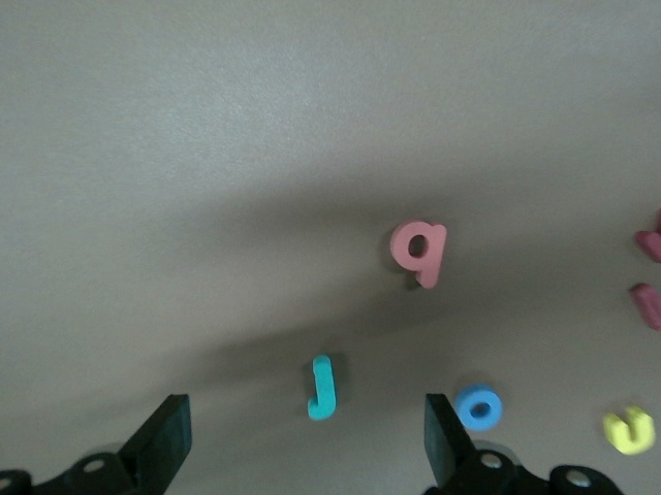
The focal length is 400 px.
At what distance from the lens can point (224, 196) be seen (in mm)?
189

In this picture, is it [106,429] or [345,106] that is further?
[106,429]

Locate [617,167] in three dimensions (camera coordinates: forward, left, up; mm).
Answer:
(203, -145, 43)

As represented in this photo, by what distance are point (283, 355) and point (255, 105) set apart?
125 millimetres

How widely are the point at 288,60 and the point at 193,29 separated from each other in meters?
0.043

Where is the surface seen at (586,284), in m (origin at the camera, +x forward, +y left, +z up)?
(0.216, -0.138, -0.018)

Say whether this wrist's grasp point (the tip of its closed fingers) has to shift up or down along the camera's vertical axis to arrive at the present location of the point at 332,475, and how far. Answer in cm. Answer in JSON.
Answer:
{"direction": "down", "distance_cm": 6.7}

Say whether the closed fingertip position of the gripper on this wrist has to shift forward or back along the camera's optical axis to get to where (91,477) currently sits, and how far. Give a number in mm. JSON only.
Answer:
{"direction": "back", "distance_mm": 66}

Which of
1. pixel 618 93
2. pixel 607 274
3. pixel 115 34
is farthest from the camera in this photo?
pixel 607 274

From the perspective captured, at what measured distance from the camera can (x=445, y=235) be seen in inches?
8.00

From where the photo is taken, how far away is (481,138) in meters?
0.194

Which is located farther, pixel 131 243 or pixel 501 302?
pixel 501 302

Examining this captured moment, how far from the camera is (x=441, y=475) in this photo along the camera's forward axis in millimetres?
124

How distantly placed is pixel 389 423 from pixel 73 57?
0.777 ft

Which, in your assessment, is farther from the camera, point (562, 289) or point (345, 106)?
point (562, 289)

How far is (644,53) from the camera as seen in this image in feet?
0.628

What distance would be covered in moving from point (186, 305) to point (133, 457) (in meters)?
0.093

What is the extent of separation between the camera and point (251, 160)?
0.613 feet

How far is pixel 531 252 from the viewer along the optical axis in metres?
0.209

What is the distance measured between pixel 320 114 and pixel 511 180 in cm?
10.0

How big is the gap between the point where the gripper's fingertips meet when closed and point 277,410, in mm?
61

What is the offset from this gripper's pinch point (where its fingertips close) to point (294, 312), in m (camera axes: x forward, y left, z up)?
(0.041, 0.010, 0.031)

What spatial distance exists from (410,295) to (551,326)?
8.3cm

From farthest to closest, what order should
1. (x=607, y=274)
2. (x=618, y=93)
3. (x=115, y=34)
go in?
1. (x=607, y=274)
2. (x=618, y=93)
3. (x=115, y=34)

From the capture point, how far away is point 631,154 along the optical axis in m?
0.202

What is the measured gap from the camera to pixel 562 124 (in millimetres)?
196

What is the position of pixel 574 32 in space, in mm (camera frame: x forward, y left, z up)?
(187, -113, 103)
